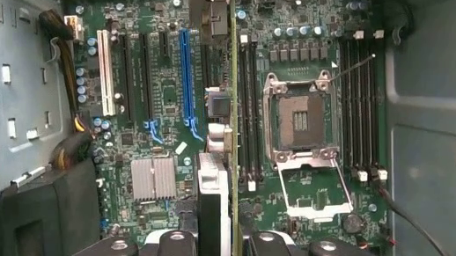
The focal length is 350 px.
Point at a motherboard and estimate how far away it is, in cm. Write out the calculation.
Position in the image: (153, 84)
Opposite edges: (82, 117), (383, 101)
Size in pixels = √((383 − 82)² + (117 − 101)²) = 301 px
Physical size ≈ 31.2 cm
Depth = focal length × physical size ÷ size in pixels = 350 × 31.2 ÷ 301 = 36.3 cm
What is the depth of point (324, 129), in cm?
36.3
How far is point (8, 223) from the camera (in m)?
0.22
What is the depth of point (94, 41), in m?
0.35
